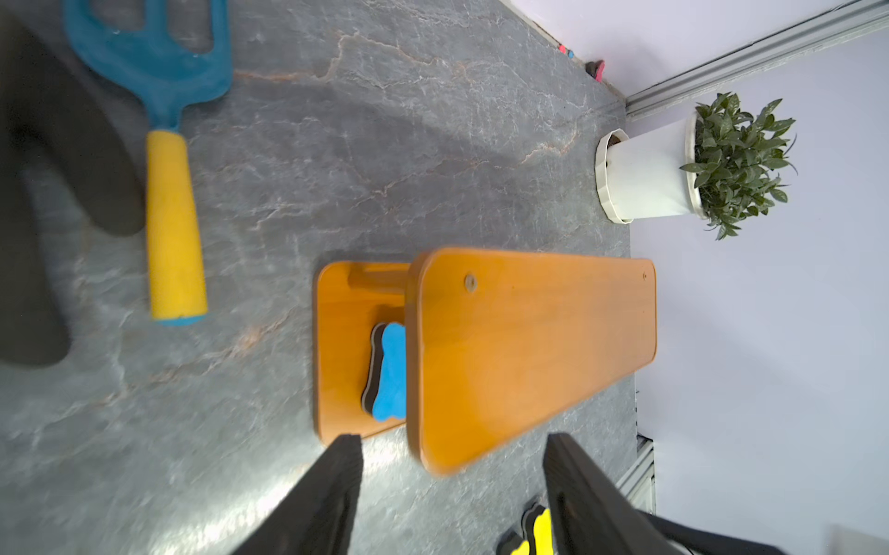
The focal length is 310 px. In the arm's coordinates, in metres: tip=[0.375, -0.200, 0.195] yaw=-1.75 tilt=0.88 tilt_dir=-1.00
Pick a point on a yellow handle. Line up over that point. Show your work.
Yellow handle: at (164, 193)
Spot straight below the gripper: (448, 450)
Gap right in the image ≈ -0.072 m
Gap up in the image ≈ 0.099 m
Image right, in the arm's axes = (cos(yaw), sin(yaw)) = (cos(-1.75), sin(-1.75)) = (-0.178, -0.984)
Image up, in the arm's axes = (-sin(yaw), cos(yaw)) = (0.984, -0.178)
Move = gap right × image right + gap up × image up = -0.072 × (-0.178, -0.984) + 0.099 × (0.984, -0.178) = (0.110, 0.053) m
Target = tip + move = (0.375, -0.200) + (0.110, 0.053) = (0.485, -0.147) m
Length of the move = √(0.110² + 0.053²) = 0.122 m
Lined up to begin with (within 0.02 m)? 0.122 ≥ 0.02, so no
